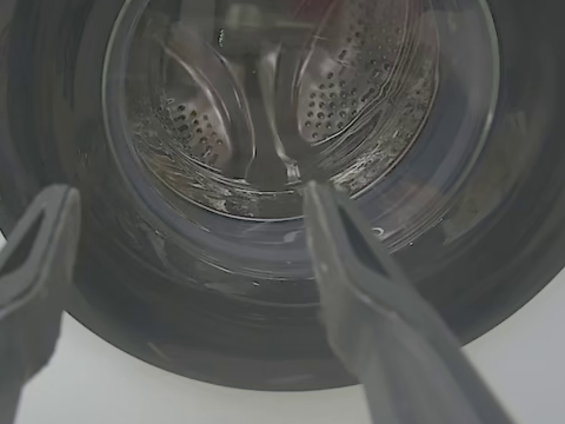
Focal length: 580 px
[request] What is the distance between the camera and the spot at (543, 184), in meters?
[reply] Close to 0.478 m.
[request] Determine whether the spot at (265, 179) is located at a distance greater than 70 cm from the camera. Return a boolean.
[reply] False
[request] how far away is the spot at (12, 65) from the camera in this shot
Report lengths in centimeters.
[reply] The spot at (12, 65) sits about 37.3 cm away.
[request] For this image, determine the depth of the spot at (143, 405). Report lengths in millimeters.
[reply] Its depth is about 572 mm.
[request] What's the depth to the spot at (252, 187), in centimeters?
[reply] It's roughly 53.8 cm from the lens.
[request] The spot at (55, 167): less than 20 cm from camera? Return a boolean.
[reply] False
